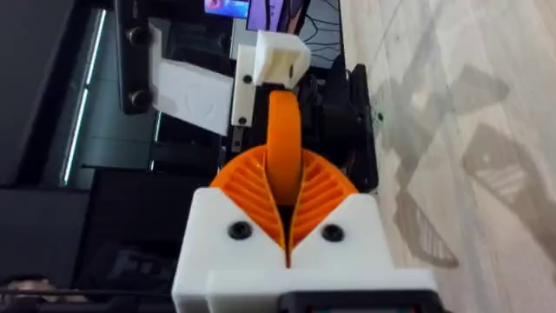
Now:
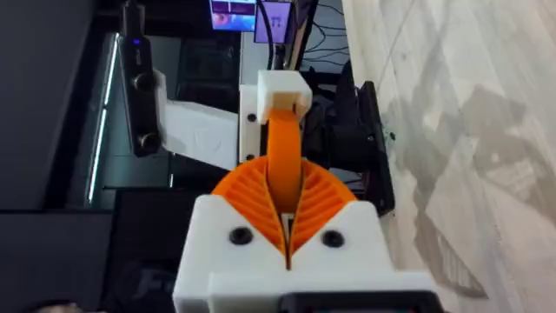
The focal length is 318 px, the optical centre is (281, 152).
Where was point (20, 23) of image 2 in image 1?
out of view
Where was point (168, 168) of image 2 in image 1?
[148, 153]
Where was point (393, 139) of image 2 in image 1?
[380, 120]
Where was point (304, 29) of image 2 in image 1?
[297, 20]
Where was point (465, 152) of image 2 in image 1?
[450, 129]
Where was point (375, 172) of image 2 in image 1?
[361, 153]
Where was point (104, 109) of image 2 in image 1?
[86, 88]
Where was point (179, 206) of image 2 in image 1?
[160, 188]
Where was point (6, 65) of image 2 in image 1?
out of view
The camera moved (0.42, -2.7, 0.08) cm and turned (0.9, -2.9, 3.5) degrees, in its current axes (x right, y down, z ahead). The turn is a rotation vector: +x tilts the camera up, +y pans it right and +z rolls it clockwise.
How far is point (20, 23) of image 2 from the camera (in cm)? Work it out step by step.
Same point in image 1: out of view, so can't triangulate
Depth by eye ≈ 166.6 cm
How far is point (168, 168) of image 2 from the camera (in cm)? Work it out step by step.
Same point in image 1: (148, 153)
Lens distortion: small
Without the rotation = (148, 153) rotated by (-0.9, 2.9, -3.5) degrees = (167, 165)
Shift in y = 165 − 168 = -3 px, too small to triangulate
Depth by eye ≈ 215.5 cm
